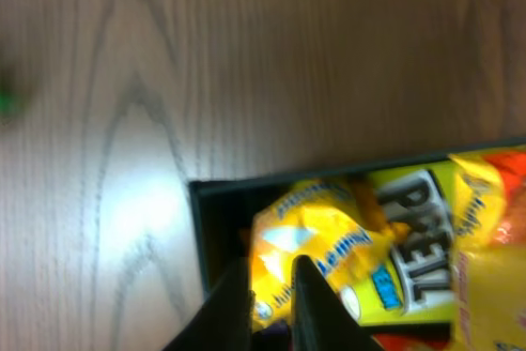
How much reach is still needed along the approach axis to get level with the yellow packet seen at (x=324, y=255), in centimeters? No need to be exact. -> About 4 centimeters along the axis.
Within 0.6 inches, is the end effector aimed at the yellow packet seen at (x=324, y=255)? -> no
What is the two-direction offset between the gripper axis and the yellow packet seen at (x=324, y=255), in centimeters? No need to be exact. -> Move 2 centimeters right and 2 centimeters down.
